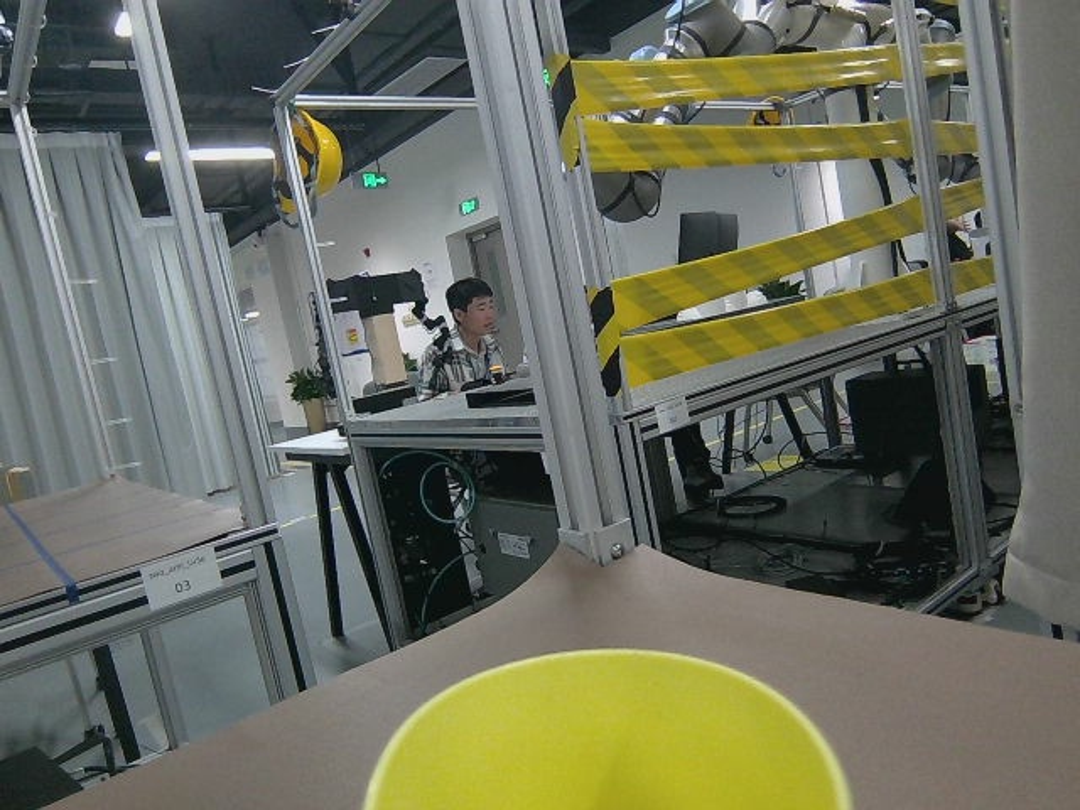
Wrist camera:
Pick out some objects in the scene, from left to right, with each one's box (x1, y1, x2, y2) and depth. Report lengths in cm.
yellow caution tape: [572, 42, 965, 115], 135.3 cm
yellow caution tape: [580, 120, 977, 172], 136.5 cm
yellow caution tape: [611, 181, 982, 329], 140.2 cm
yellow caution tape: [621, 258, 994, 386], 140.7 cm
gray curtain: [1004, 0, 1080, 628], 81.0 cm

